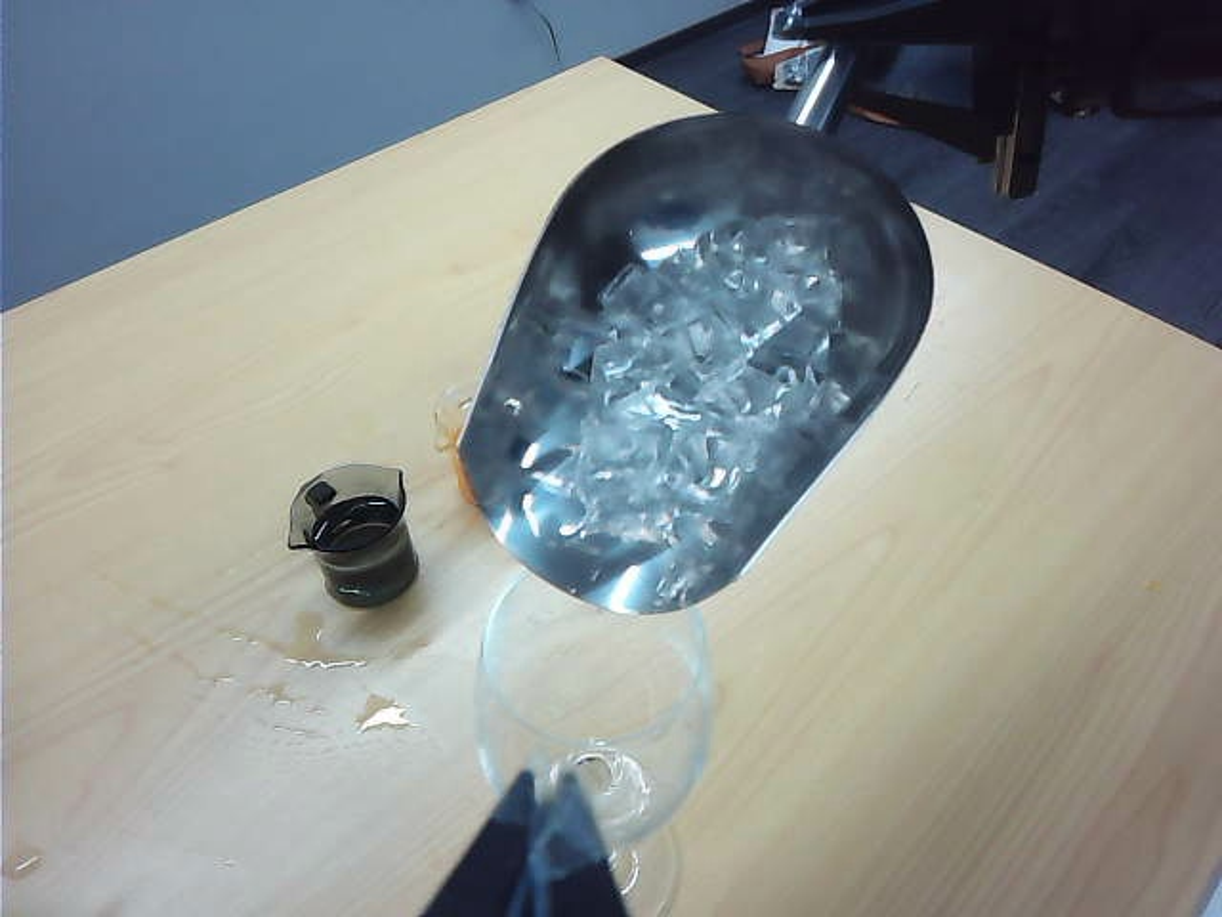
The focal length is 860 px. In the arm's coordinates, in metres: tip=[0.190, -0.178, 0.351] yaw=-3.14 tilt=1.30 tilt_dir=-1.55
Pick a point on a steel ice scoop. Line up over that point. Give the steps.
Steel ice scoop: pixel (711, 365)
Where the gripper would land: below the image
Gap right in the image ≈ 0.029 m
Gap up in the image ≈ 0.170 m
Image right, in the arm's axes = (cos(yaw), sin(yaw)) = (cos(-3.14), sin(-3.14)) = (-1.000, -0.002)
Image up, in the arm's axes = (-sin(yaw), cos(yaw)) = (0.002, -1.000)
Move = gap right * image right + gap up * image up = 0.029 * (-1.000, -0.002) + 0.170 * (0.002, -1.000) = (-0.029, -0.170) m
Goal = tip + move = (0.190, -0.178) + (-0.029, -0.170) = (0.161, -0.348) m
Length of the move = sqrt((-0.029)^2 + (-0.170)^2) = 0.172 m
Lined up before moving (within 0.02 m)? 0.172 >= 0.02, so no
